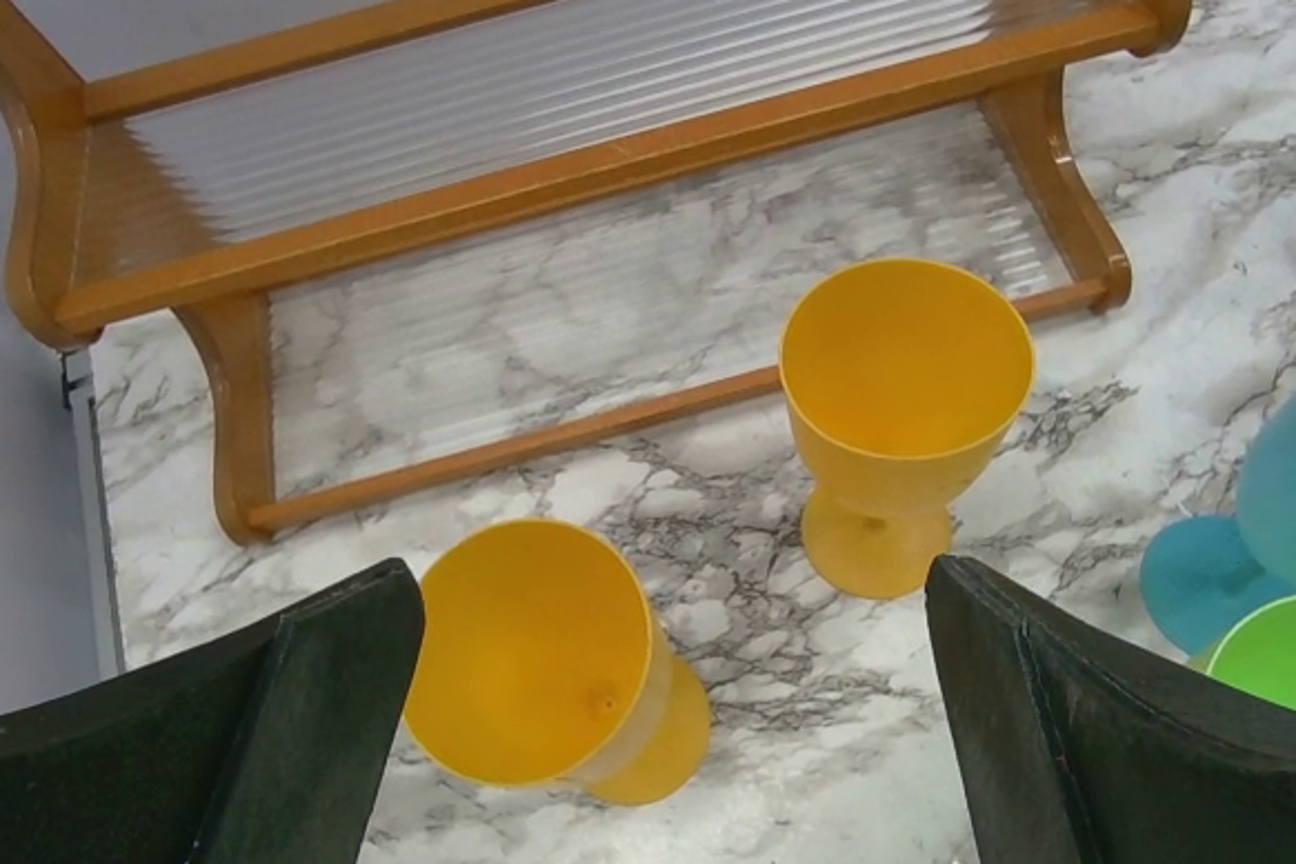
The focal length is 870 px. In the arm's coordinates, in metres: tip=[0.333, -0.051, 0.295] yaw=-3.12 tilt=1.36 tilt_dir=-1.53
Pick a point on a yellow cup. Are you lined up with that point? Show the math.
Yellow cup: at (552, 680)
Going straight down, the gripper lands at: (765, 792)
Error right in the image ≈ -0.079 m
Error up in the image ≈ 0.035 m
Image right, in the arm's axes = (cos(yaw), sin(yaw)) = (cos(-3.12), sin(-3.12)) = (-1.000, -0.022)
Image up, in the arm's axes = (-sin(yaw), cos(yaw)) = (0.022, -1.000)
Move = error right * image right + error up * image up = -0.079 * (-1.000, -0.022) + 0.035 * (0.022, -1.000) = (0.080, -0.033) m
Target = tip + move = (0.333, -0.051) + (0.080, -0.033) = (0.413, -0.084) m
Length of the move = sqrt(0.080^2 + (-0.033)^2) = 0.087 m
Lined up (within 0.02 m)? 0.087 >= 0.02, so no
